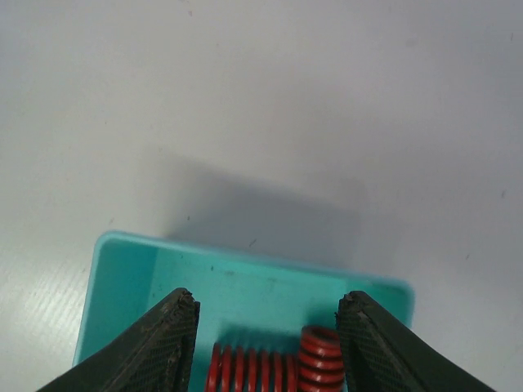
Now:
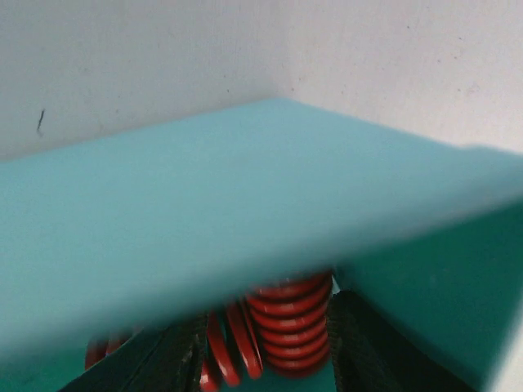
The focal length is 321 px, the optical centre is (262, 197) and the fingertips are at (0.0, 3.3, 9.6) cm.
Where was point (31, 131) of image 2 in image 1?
[247, 245]
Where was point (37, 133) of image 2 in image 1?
[249, 246]
